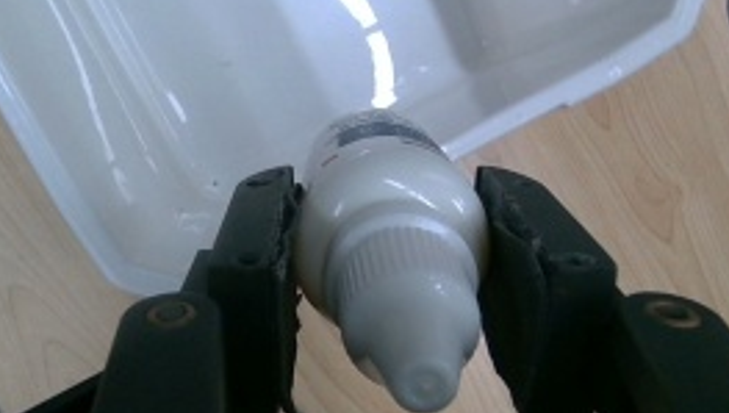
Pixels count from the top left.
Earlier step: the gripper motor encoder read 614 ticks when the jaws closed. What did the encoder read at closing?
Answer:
614 ticks
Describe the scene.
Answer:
A black two-fingered gripper holds a small, pale bottle with a ridged, tapered cap. Behind it is a shiny white plastic tub or tray. Both are seen from above, over a light wood-grain surface.
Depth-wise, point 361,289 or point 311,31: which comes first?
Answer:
Point 361,289
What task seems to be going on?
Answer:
The gripper seems to be moving a small bottle into or out of a white container.
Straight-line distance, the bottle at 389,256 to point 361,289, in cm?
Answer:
Approximately 0.6 cm
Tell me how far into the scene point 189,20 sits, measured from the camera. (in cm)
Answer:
Approximately 25.8 cm
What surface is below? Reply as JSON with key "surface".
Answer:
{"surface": "light wood-grain"}
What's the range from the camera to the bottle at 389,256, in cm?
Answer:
Approximately 7.9 cm
